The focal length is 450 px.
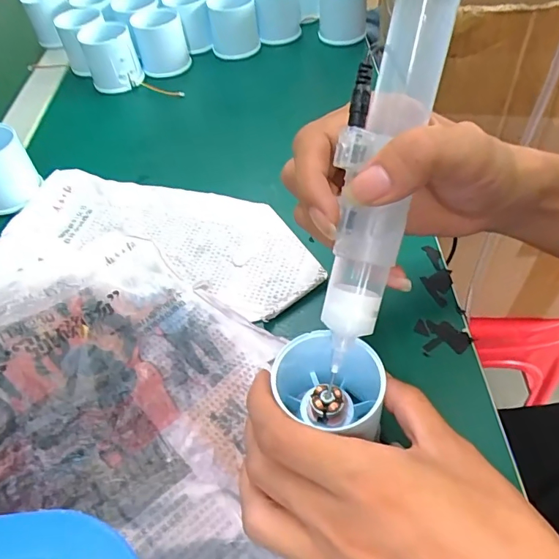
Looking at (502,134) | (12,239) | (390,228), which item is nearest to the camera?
(390,228)

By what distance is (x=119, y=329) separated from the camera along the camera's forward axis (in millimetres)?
289

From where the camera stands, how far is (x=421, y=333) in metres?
0.275

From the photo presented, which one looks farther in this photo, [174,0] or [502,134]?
[174,0]

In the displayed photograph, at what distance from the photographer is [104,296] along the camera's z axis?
0.308 meters

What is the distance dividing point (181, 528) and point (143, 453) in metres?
0.044

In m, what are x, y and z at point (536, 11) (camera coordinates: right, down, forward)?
(0.177, -0.185, 0.311)

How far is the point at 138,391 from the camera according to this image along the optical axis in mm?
261

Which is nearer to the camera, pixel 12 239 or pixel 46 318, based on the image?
pixel 46 318

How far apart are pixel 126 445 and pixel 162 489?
0.034 metres

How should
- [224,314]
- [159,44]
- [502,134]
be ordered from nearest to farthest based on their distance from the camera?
[224,314] → [502,134] → [159,44]

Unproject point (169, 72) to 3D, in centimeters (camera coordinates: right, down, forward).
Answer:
(-12.3, -23.3, 50.5)

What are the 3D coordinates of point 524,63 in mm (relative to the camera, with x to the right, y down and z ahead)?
(185, -163, 340)

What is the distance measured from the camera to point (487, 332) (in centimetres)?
59.3

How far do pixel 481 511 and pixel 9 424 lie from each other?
237 millimetres

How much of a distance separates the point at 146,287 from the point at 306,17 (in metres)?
0.420

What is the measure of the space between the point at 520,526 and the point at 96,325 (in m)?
0.251

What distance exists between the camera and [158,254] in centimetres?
32.8

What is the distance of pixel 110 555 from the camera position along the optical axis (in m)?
0.129

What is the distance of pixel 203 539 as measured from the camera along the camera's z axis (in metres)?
0.207

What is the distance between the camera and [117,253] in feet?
1.090

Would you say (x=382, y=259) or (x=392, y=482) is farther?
(x=382, y=259)

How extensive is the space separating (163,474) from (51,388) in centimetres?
9.1
